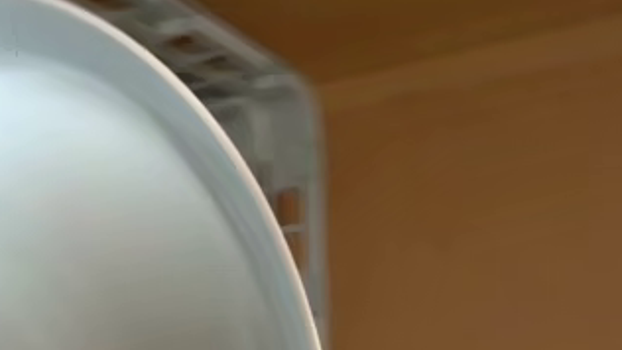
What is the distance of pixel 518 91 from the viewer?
1.637 ft

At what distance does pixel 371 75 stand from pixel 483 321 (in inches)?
8.81

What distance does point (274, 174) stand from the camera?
459 millimetres

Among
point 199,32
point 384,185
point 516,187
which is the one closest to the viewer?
point 199,32

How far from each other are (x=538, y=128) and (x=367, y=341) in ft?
0.709

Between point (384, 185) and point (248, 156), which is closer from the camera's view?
point (248, 156)

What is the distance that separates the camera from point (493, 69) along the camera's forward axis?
1.674ft

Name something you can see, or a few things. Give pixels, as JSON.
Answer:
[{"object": "pale blue plate", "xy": [4, 319]}]

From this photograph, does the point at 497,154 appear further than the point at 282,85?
Yes

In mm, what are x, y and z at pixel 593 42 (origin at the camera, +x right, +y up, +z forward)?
(209, 98, 475)

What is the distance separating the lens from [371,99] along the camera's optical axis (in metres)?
0.558

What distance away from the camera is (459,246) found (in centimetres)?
49.8

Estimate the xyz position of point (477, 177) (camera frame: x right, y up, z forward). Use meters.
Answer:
(0.131, -0.003, 0.502)

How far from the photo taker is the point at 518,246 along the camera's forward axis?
47.7 cm

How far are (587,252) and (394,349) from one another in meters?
0.166

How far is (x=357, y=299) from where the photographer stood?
1.735 ft

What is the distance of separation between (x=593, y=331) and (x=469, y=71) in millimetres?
222

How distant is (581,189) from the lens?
0.463 meters
